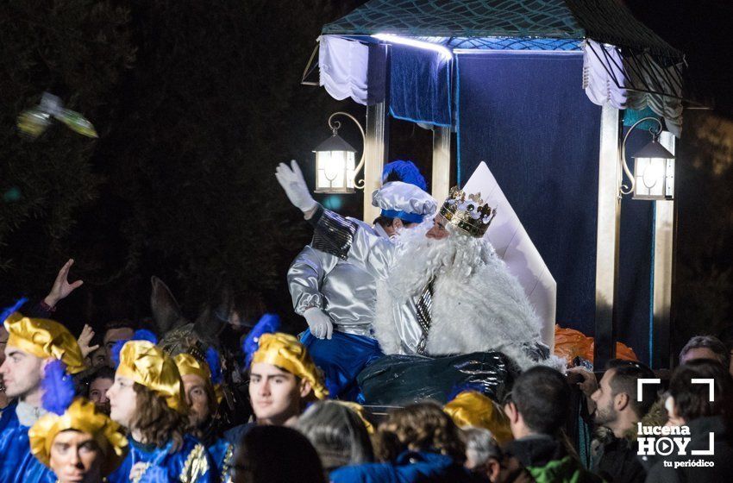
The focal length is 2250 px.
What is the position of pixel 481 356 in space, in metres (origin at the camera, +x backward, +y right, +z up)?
(-12.91, 0.66, -0.66)

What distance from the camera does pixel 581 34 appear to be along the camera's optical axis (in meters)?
14.4

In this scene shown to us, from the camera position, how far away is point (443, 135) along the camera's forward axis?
1869cm

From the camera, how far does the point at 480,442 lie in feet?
25.6

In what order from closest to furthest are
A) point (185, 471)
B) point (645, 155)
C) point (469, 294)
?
point (185, 471) < point (469, 294) < point (645, 155)

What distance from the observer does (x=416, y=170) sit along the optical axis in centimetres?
1650

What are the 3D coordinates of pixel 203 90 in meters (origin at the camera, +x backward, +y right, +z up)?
(-21.02, -1.53, 1.41)

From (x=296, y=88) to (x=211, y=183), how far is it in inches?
72.5

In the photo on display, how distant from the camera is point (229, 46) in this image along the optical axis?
21219 mm

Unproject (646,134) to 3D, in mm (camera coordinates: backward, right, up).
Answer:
(-17797, 2217, 851)

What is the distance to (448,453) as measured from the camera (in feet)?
24.0

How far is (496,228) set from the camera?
1675cm

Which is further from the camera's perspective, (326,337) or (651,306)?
(651,306)

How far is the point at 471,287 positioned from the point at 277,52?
27.1ft

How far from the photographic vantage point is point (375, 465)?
6.43 meters

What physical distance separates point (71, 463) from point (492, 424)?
2.12 meters

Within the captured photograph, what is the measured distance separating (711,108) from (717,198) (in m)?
9.84

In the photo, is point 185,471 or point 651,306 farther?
point 651,306

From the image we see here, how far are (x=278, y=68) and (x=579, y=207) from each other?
16.0 ft

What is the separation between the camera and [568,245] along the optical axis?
17953 millimetres

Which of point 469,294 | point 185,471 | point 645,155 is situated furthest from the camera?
point 645,155

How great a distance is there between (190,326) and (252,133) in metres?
8.35

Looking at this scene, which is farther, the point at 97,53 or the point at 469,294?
the point at 97,53
